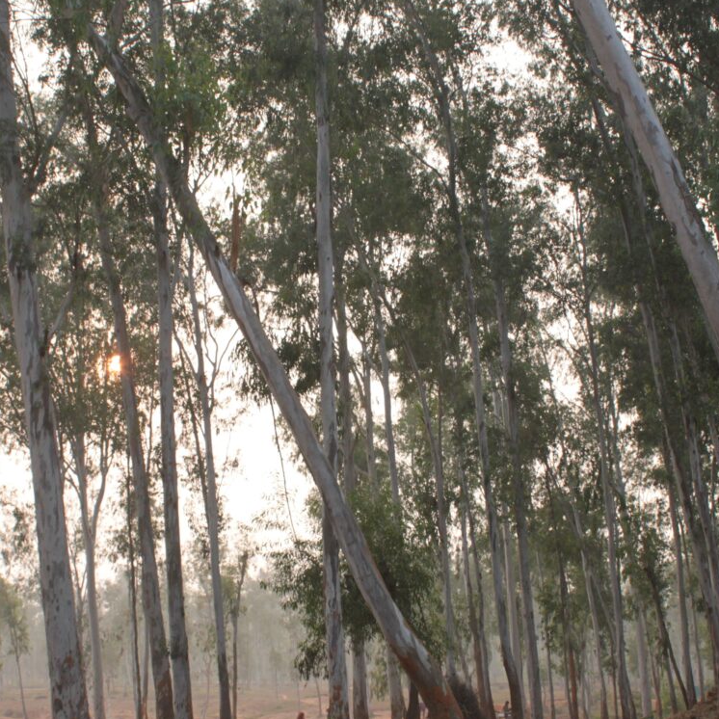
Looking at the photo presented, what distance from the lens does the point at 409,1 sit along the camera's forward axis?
18.7 m

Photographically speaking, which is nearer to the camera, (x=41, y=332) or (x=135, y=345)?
(x=41, y=332)

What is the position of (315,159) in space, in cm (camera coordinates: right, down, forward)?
(-80, -366, 1770)

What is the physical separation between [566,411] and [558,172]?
989cm

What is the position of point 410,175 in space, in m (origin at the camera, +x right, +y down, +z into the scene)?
(1.05, -3.79, 19.89)

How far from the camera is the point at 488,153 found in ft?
62.0

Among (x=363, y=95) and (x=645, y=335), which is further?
(x=645, y=335)

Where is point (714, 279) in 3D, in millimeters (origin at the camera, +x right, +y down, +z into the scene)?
(2896, -655, 7796)

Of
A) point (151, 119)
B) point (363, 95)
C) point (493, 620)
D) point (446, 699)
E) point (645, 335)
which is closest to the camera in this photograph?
point (446, 699)

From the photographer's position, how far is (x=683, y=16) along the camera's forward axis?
1670cm

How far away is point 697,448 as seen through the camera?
14.9m

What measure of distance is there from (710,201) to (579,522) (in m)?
17.1

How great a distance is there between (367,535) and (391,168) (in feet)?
25.5

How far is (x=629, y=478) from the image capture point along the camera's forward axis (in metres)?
32.6

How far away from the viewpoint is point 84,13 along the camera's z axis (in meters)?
9.16

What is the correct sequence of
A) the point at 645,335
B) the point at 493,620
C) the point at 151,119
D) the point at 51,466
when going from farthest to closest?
the point at 493,620 > the point at 645,335 > the point at 51,466 > the point at 151,119

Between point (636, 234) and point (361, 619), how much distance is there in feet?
27.2

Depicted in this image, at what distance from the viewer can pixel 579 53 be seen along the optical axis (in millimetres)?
17133

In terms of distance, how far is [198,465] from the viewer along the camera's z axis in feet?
82.9

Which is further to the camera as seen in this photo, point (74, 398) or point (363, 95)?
point (74, 398)

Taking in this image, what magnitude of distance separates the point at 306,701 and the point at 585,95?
62240 mm

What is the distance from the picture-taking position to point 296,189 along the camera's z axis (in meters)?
18.5

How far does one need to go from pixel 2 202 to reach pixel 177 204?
772 centimetres
